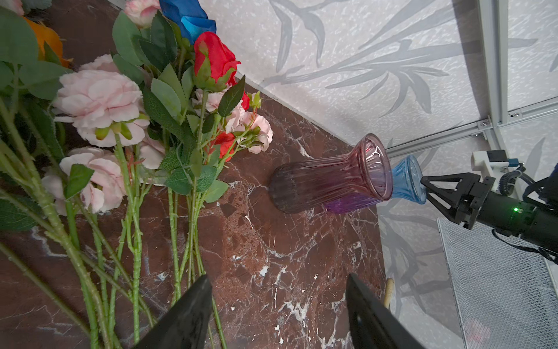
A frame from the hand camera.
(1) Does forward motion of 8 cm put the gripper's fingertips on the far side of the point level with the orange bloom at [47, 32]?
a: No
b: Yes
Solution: a
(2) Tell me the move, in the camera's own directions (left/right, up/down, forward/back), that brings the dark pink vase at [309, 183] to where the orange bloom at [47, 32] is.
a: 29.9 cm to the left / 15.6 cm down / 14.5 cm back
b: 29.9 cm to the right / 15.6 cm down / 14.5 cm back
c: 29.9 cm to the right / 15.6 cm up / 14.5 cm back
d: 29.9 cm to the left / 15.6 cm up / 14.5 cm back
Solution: d
